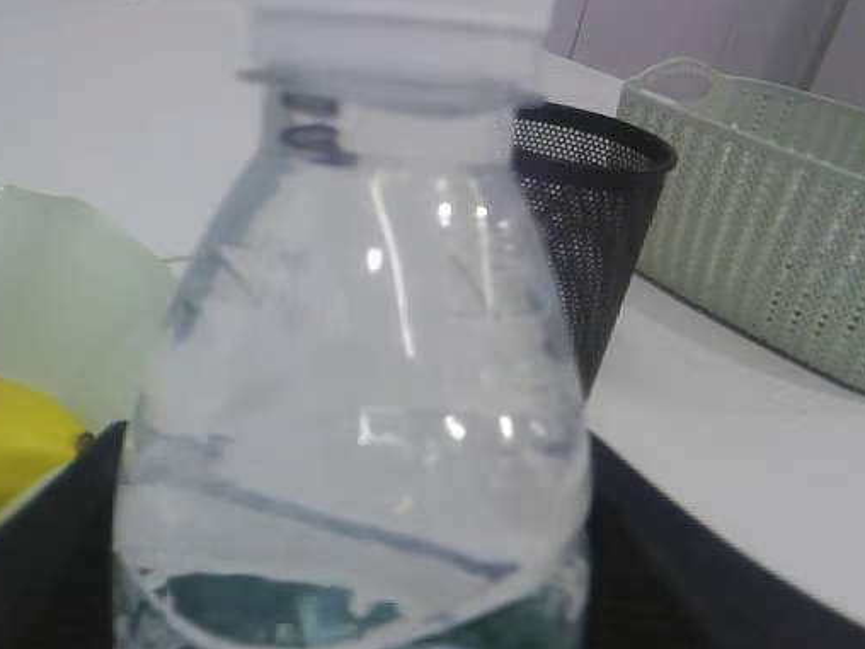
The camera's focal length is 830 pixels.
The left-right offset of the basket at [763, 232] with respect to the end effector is 0.193 m right.
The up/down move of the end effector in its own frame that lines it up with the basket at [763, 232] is 0.050 m down.
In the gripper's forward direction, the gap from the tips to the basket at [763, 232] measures 0.266 m.
